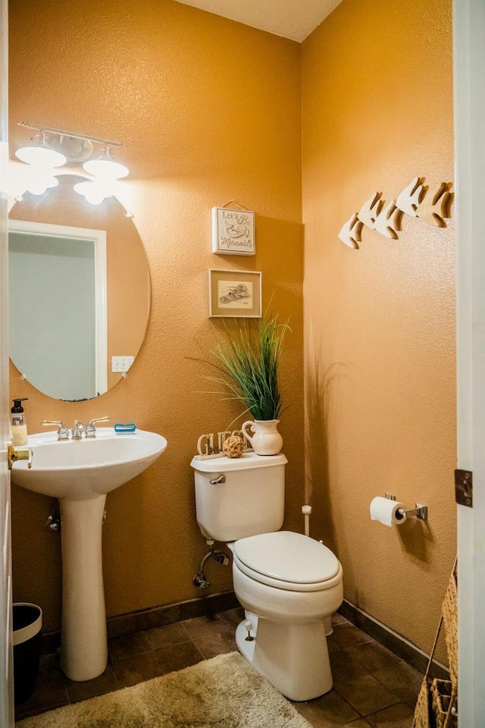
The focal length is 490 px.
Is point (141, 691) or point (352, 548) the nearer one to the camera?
point (141, 691)

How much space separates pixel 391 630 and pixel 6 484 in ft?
5.70

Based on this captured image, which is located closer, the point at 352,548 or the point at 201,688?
the point at 201,688

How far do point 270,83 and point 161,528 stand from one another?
89.6 inches

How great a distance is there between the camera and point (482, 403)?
0.92 metres

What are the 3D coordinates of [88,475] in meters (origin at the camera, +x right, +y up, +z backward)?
(-0.51, -0.37, -1.62)

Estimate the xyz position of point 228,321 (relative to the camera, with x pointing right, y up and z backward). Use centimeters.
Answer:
(-7, 21, -243)

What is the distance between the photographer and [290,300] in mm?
2588

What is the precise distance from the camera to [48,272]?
2035 mm

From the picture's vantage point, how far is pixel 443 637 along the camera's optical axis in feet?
5.75

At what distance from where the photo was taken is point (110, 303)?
2164 millimetres

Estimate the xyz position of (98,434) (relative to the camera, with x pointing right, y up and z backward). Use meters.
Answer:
(-0.61, -0.30, -2.06)

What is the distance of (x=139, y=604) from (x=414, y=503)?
1291mm

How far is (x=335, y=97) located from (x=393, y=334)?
47.6 inches

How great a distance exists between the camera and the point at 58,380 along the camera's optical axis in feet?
6.73

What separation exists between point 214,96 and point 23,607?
94.9 inches

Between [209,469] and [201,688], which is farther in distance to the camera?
[209,469]

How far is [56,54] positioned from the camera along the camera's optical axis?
6.71ft

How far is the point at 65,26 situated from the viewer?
2.06 meters

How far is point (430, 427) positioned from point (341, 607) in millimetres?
1052

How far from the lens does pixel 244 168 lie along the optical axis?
2463 mm
